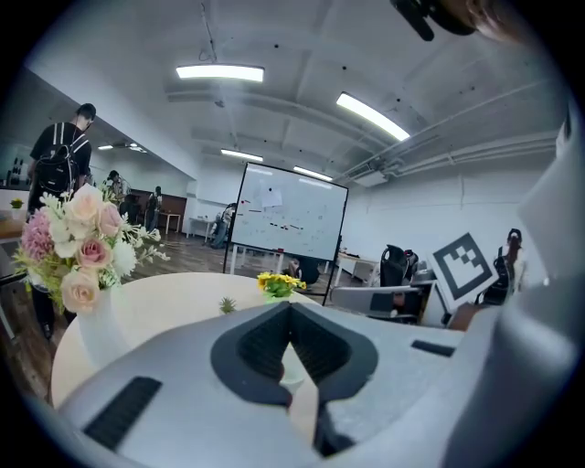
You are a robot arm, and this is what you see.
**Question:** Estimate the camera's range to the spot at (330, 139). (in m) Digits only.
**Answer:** 2.9

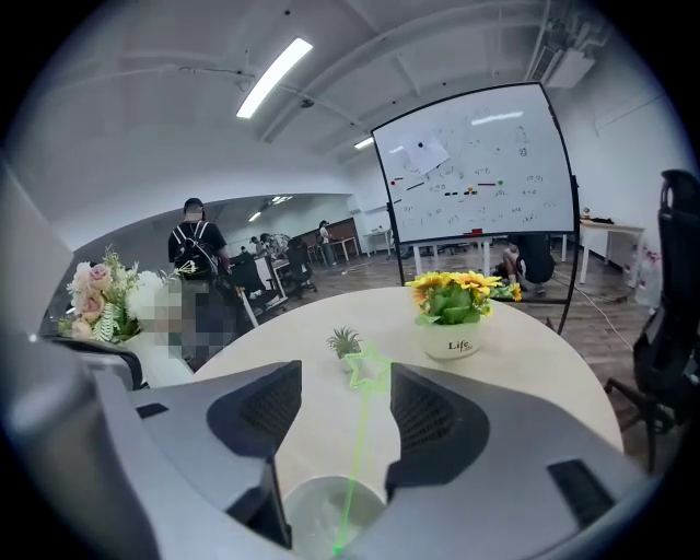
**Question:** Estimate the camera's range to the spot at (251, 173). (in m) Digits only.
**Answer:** 2.4

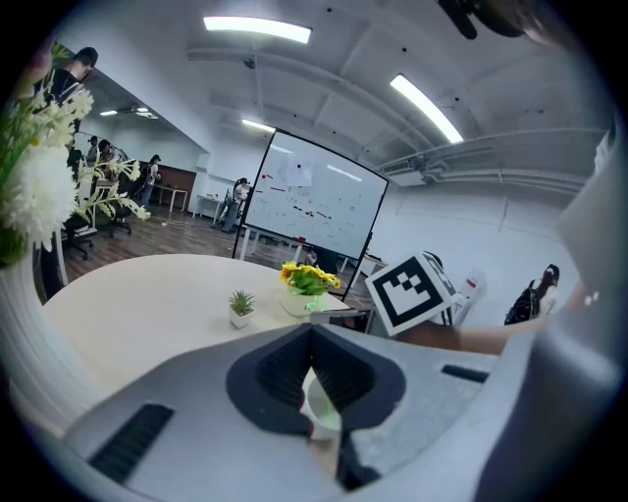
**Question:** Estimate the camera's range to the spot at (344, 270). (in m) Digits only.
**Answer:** 4.0

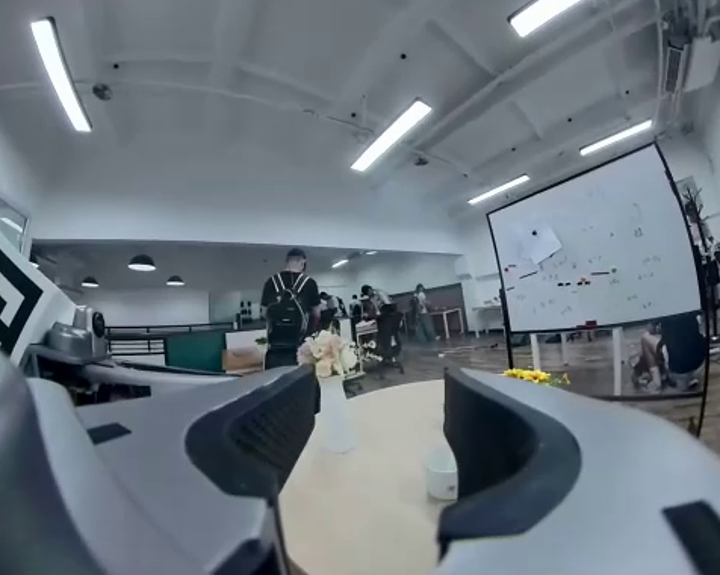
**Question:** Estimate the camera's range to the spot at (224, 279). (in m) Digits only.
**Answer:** 6.1

